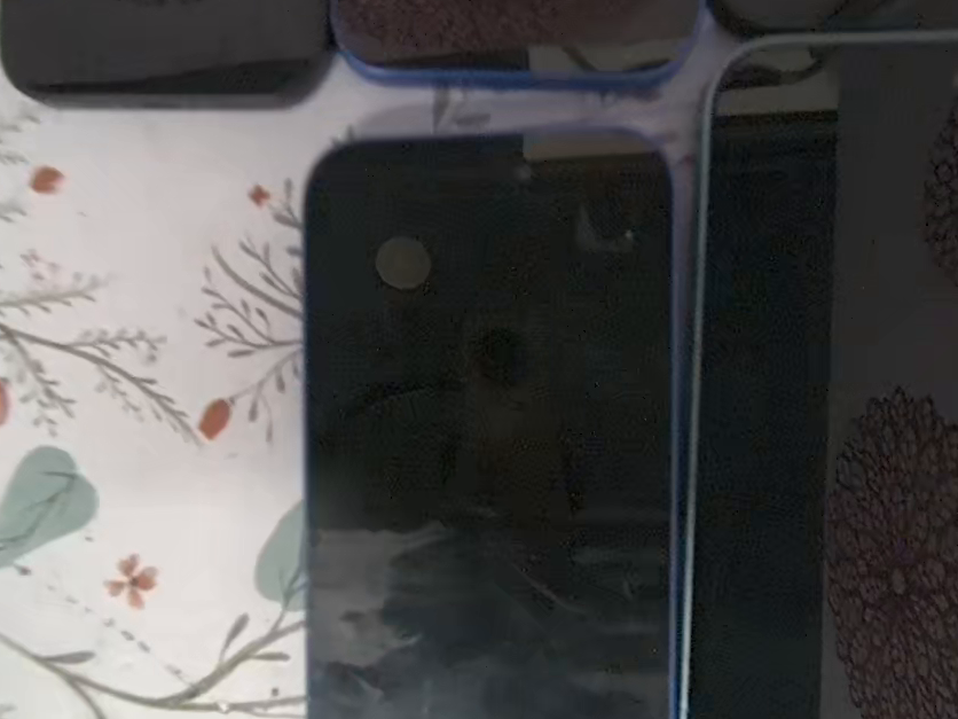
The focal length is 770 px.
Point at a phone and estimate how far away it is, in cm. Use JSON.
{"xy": [489, 306], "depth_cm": 15.0}
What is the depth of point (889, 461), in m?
0.143
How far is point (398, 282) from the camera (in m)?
0.152
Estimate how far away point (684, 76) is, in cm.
15.3
